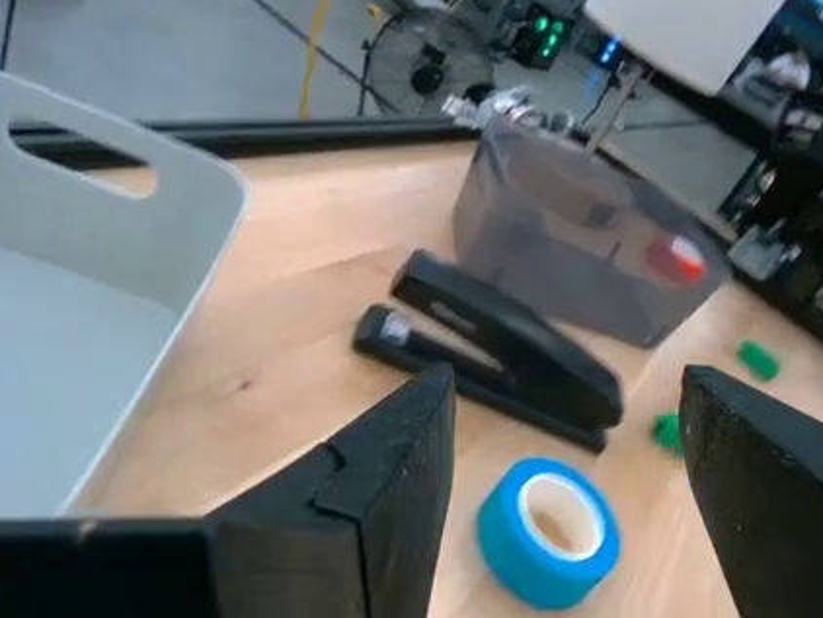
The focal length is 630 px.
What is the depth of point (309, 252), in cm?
38.6
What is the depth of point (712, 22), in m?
0.56
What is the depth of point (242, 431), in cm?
26.6
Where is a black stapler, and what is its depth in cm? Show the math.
Pixel: (552, 386)
Edges: (477, 400), (518, 303)
Apparent span = √((518 - 477)² + (400 - 303)²) = 105 px
Actual span ≈ 5.8 cm
Depth = focal length × actual span / apparent span = 630 × 5.8 / 105 = 34.8 cm
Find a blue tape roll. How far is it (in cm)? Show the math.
Pixel: (566, 556)
Edges: (498, 485), (597, 584)
Apparent span = √((597 - 498)² + (584 - 485)²) = 140 px
Actual span ≈ 5.7 cm
Depth = focal length × actual span / apparent span = 630 × 5.7 / 140 = 25.6 cm
